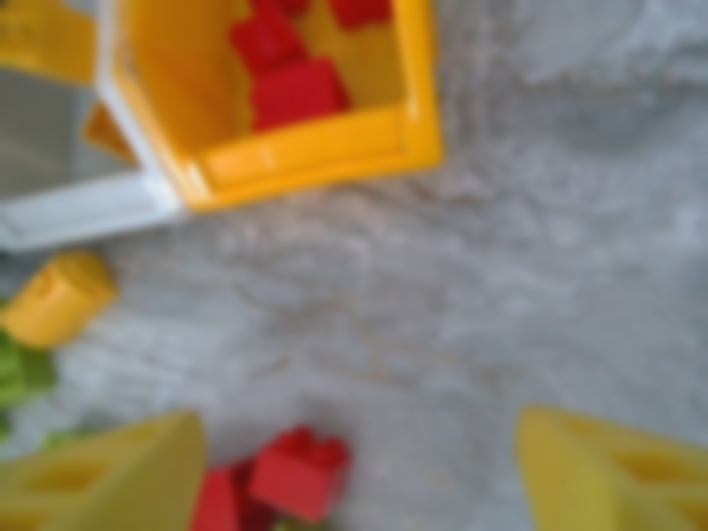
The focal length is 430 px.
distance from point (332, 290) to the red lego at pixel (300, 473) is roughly 83 millimeters
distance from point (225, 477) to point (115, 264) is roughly 146 millimeters
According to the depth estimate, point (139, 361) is 235 millimeters from the camera.
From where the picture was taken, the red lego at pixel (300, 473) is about 167 millimeters away.
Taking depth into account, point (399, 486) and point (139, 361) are 152 millimeters apart.
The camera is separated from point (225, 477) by 175 millimeters.
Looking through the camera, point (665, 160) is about 180 millimeters away.
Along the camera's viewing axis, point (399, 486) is 185 millimeters out.
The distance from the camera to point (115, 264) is 252 millimeters.
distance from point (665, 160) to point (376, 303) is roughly 138 millimeters
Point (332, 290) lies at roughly 211 millimeters from the camera.
